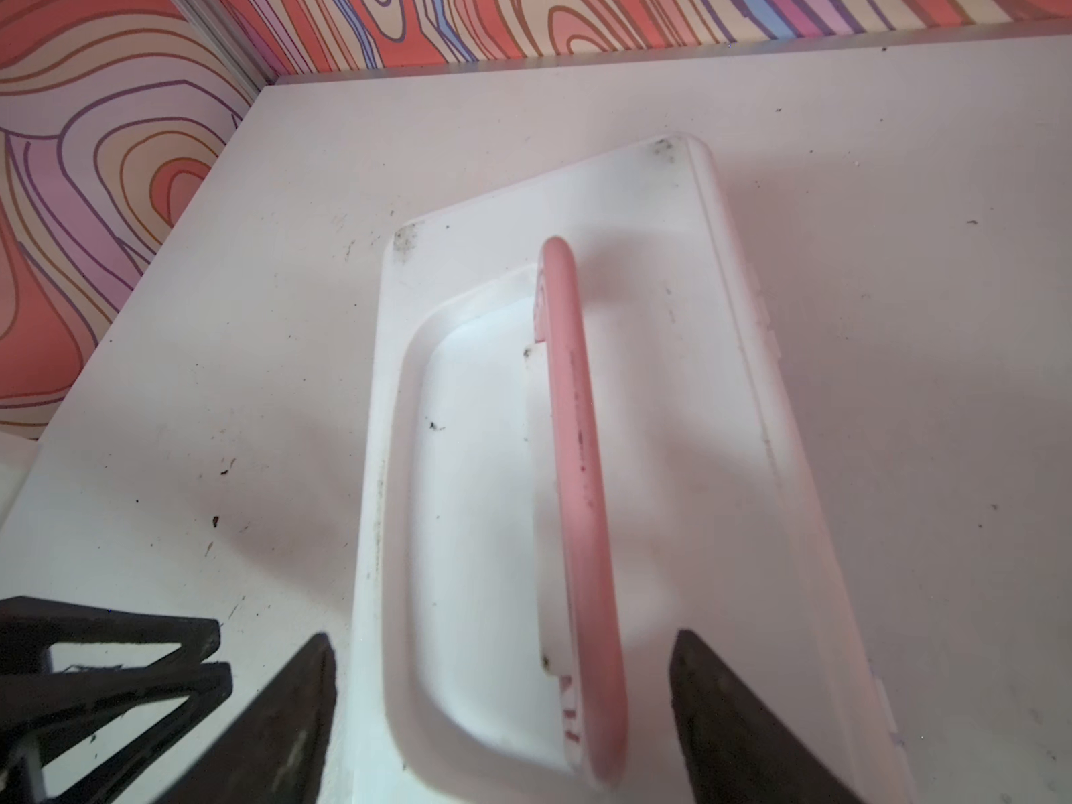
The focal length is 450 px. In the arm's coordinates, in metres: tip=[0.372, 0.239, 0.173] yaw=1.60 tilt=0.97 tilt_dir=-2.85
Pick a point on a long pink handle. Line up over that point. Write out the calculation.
Long pink handle: at (575, 487)
Going straight down, the gripper lands at: (534, 651)
Gap right in the image ≈ 0.020 m
Gap up in the image ≈ 0.032 m
Image right, in the arm's axes = (cos(yaw), sin(yaw)) = (cos(1.60), sin(1.60)) = (-0.029, 1.000)
Image up, in the arm's axes = (-sin(yaw), cos(yaw)) = (-1.000, -0.029)
Move = gap right * image right + gap up * image up = 0.020 * (-0.029, 1.000) + 0.032 * (-1.000, -0.029) = (-0.033, 0.019) m
Goal = tip + move = (0.372, 0.239) + (-0.033, 0.019) = (0.339, 0.258) m
Length of the move = sqrt((-0.033)^2 + 0.019^2) = 0.038 m
Lined up already (within 0.02 m)? 0.038 >= 0.02, so no
